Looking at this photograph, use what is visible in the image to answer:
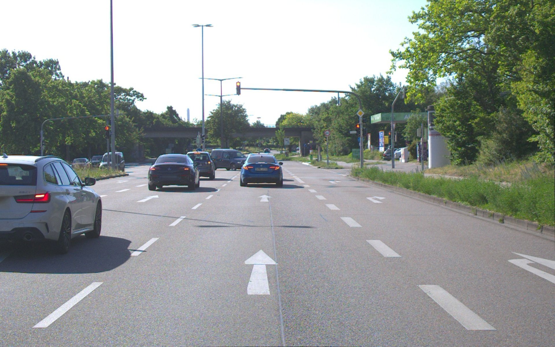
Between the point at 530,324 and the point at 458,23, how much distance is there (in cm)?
3853

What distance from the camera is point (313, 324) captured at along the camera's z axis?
28.7 feet

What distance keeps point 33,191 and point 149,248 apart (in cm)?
261

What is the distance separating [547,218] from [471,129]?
109 ft

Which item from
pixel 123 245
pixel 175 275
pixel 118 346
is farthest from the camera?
pixel 123 245

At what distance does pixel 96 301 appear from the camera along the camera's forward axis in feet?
32.8

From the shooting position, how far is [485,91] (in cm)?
4988

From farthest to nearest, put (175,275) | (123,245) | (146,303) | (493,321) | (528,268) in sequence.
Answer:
(123,245)
(528,268)
(175,275)
(146,303)
(493,321)

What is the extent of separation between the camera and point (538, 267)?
44.1 ft

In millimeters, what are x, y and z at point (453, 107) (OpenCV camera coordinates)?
(9831, -3419, 54862)

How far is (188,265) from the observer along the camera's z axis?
13328mm

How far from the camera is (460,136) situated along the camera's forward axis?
179 ft

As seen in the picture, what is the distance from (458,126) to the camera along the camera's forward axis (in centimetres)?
5481

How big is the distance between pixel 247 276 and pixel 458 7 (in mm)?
36620

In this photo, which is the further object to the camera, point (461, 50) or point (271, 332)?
point (461, 50)

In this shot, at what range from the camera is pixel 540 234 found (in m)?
18.7

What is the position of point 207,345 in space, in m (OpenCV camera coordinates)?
(-0.53, 1.37, 7.82)

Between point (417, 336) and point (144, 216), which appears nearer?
point (417, 336)

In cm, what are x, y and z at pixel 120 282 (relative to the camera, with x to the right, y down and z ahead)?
(-179, 130, 1149)

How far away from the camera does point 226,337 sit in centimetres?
818

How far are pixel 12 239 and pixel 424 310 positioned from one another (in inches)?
245

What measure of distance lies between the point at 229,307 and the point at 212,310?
0.77 ft

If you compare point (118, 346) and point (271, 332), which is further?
point (271, 332)
